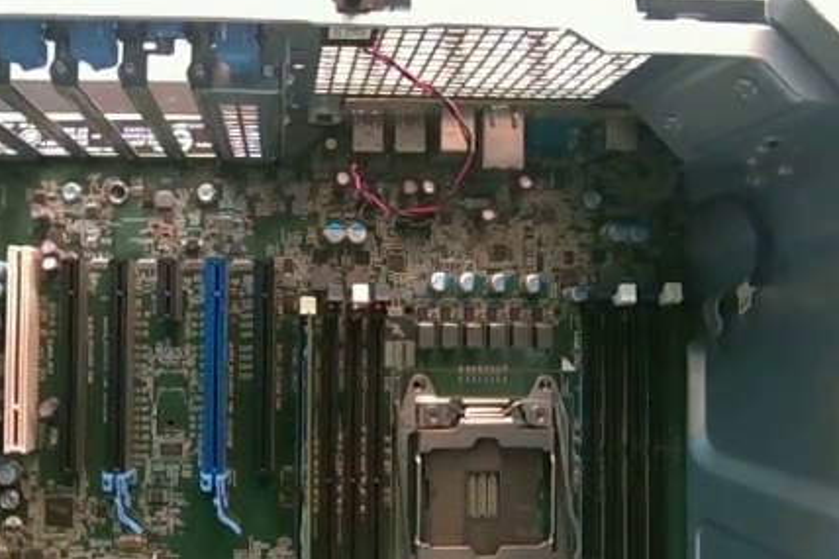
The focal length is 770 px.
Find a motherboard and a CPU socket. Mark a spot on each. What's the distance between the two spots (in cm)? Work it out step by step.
Motherboard: pixel (244, 389), depth ≈ 33.8 cm
CPU socket: pixel (489, 528), depth ≈ 33.7 cm
Gap in the image plane ≈ 12.3 cm
Depth gap = 33.8 - 33.7 = 0.1 cm
Distance = sqrt(gap in the image plane^2 + depth gap^2) = sqrt(12.3^2 + 0.1^2) = 12.3 cm
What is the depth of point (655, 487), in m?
0.341
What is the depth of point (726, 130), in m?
0.262
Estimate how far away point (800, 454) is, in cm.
27.3
